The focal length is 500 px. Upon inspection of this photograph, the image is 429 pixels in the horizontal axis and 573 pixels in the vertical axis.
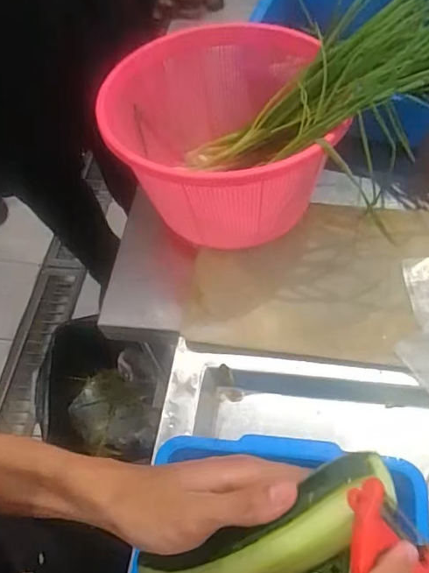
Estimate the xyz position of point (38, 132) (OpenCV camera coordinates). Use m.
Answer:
(-0.390, -0.338, 1.169)

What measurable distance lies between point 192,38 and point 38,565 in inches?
25.01

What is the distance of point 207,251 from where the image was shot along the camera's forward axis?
639mm

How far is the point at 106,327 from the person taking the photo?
2.054ft

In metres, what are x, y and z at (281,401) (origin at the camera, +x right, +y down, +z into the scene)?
(0.077, 0.132, 0.559)

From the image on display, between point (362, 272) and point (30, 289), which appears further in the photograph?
point (30, 289)

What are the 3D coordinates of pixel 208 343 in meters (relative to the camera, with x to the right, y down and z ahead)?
(-0.006, 0.068, 0.586)

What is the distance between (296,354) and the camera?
56.5cm

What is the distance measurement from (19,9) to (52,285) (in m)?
1.041

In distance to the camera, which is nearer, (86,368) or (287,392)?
(287,392)

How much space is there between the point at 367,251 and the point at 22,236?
1.580 metres

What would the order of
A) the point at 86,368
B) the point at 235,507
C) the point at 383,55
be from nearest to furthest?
1. the point at 235,507
2. the point at 383,55
3. the point at 86,368

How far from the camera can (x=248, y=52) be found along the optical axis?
2.247 ft

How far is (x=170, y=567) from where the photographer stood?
29.7 centimetres

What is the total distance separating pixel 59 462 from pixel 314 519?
16.2 centimetres

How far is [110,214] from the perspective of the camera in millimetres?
1704

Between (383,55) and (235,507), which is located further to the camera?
(383,55)

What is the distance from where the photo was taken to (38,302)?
1.729 meters

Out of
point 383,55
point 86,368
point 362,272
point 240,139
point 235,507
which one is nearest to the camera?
point 235,507

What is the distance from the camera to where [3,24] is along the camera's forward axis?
0.869 meters

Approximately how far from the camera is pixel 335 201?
0.679m

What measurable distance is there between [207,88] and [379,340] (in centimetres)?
43.6

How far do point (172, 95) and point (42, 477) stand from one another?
602 millimetres
